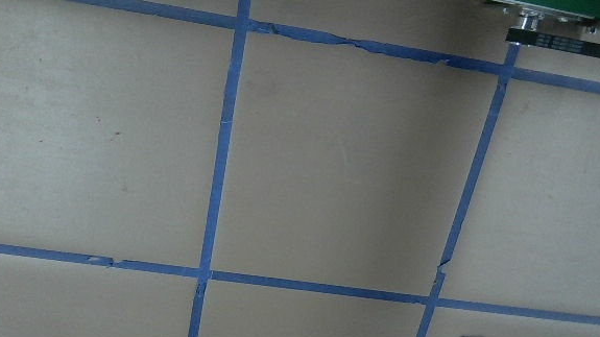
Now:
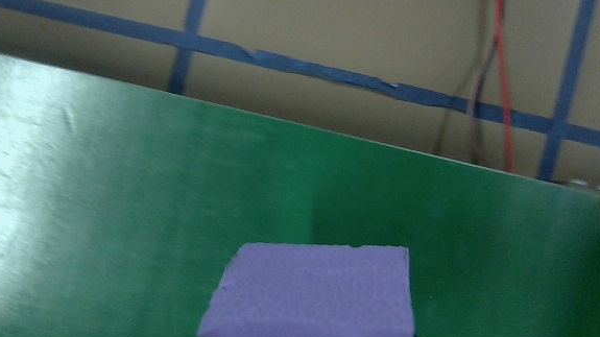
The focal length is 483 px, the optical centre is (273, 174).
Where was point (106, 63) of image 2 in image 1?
out of view
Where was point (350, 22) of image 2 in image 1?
out of view
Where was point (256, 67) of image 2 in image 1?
out of view
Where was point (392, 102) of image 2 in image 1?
out of view
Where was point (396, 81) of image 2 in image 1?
out of view
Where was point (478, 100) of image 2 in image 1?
out of view
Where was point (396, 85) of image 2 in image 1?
out of view
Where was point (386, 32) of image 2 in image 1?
out of view
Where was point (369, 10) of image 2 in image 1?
out of view
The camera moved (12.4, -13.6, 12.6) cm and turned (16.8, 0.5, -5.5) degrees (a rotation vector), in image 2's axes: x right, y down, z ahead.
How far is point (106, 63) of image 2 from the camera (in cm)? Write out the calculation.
In image 1: out of view, so can't triangulate
Estimated depth ≈ 29.6 cm
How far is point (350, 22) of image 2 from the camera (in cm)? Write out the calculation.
In image 1: out of view, so can't triangulate
Estimated depth ≈ 30.1 cm
